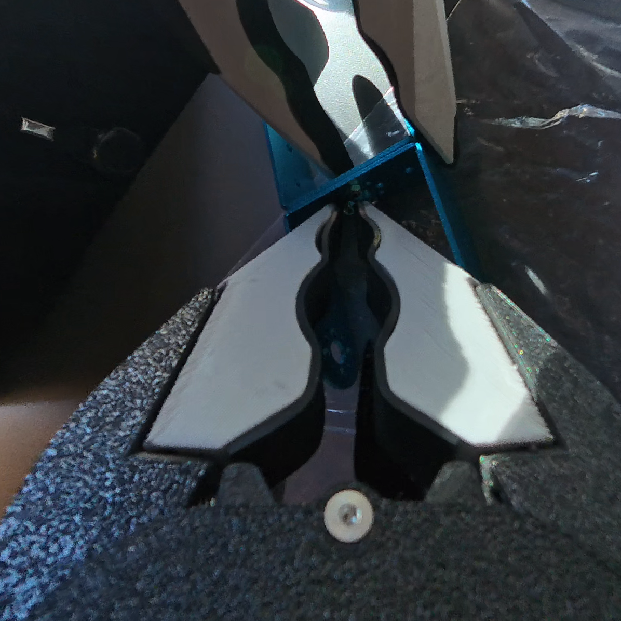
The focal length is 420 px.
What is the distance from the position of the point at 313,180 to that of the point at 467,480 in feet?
0.451

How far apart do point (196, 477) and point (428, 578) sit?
0.034m

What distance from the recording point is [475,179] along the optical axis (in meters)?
0.135

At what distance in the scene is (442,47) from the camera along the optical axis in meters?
0.106

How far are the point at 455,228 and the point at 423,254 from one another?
0.027 m

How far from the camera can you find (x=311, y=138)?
0.138m

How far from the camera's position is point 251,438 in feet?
0.229

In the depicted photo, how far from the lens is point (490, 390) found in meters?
0.071

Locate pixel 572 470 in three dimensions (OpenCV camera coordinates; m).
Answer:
(0.038, 0.022, 0.060)

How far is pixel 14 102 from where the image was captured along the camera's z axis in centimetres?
20.5

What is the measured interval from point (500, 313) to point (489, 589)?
5.0cm

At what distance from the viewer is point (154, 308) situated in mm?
235

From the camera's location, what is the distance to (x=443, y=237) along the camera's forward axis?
0.138m

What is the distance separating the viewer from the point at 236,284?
98mm

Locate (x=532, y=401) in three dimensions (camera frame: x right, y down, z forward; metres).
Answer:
(0.038, 0.015, 0.069)

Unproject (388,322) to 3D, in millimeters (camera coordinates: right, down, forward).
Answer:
(18, 2, 94)
